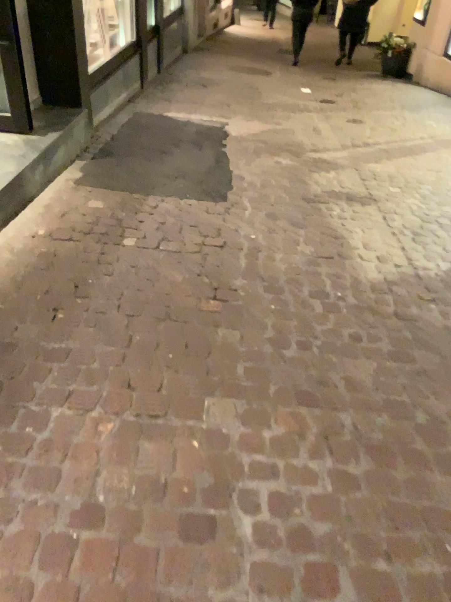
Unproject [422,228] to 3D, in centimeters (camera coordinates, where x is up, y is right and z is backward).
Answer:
(42, 125, -312)

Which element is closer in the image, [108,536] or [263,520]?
[108,536]

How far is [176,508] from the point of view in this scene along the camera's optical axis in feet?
4.36

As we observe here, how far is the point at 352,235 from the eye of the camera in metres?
2.95

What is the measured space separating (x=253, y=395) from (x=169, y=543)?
606mm

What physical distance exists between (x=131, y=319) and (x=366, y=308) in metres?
1.07

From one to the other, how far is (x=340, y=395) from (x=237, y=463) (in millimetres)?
497

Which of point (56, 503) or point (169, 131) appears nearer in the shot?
point (56, 503)

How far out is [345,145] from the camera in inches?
181

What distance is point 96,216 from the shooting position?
2.85 m

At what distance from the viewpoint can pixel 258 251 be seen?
2668 mm

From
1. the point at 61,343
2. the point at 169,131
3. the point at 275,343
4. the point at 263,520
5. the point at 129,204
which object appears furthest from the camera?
the point at 169,131

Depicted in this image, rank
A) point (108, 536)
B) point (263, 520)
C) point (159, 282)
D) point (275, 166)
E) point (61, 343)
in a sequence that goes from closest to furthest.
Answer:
point (108, 536) → point (263, 520) → point (61, 343) → point (159, 282) → point (275, 166)

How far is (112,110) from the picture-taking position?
4809mm

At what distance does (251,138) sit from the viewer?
454 cm

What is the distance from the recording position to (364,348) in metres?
2.02

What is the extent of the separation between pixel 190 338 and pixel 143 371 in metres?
0.27

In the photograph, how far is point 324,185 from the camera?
3639 millimetres

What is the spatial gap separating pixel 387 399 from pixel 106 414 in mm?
980

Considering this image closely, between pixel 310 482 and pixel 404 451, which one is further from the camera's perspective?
pixel 404 451

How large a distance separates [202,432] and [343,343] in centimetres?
77

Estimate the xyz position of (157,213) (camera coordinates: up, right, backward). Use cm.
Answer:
(48, -40, -296)

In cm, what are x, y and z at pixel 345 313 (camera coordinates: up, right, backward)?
(-8, 55, -224)
